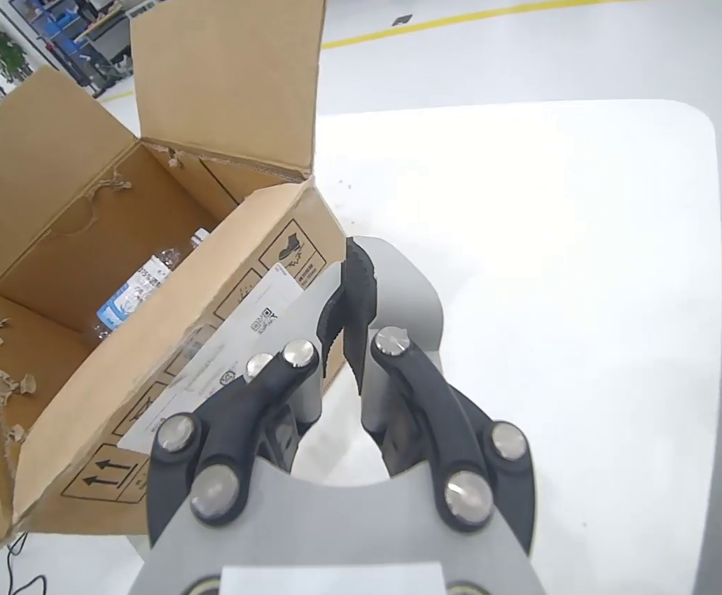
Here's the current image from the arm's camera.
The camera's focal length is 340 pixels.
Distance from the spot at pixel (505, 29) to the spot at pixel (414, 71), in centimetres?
51.0
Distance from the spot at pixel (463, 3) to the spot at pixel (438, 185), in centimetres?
230.1
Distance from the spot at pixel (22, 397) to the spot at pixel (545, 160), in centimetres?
50.1
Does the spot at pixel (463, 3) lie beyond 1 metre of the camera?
yes
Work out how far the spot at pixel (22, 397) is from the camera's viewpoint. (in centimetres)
23.4
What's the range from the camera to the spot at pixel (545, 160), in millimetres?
337
